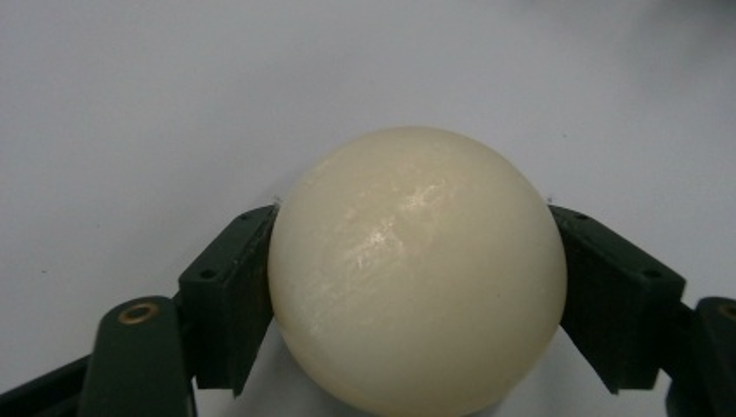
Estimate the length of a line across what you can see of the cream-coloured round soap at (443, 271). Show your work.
True size ≈ 6.1 cm
Endpoints: (269, 271), (565, 271)
Apparent size = 565 - 269 = 296 px
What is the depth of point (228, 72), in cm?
14.2
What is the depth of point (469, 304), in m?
0.07
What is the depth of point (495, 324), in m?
0.07
